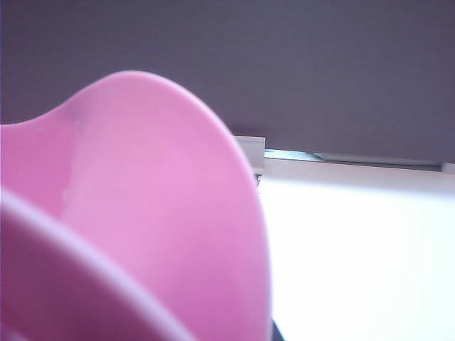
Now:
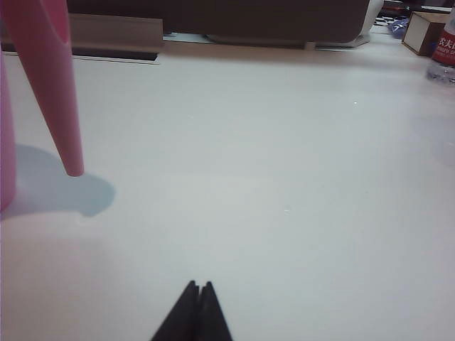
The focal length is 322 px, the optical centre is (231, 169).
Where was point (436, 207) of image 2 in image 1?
out of view
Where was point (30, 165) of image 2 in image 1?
out of view
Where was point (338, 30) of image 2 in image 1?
out of view
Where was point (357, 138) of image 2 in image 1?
out of view
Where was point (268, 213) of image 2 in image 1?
out of view
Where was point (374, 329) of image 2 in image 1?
out of view
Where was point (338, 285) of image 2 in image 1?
out of view
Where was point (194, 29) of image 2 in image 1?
[301, 147]
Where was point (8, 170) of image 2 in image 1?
out of view
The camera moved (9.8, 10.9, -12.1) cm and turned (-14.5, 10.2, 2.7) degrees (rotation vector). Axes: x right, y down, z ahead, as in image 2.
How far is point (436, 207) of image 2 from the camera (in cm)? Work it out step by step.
Match in image 1: out of view, so can't triangulate
Depth by eye ≈ 32.9 cm
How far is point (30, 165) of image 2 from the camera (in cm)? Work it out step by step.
Match in image 1: out of view, so can't triangulate
Depth by eye ≈ 34.4 cm
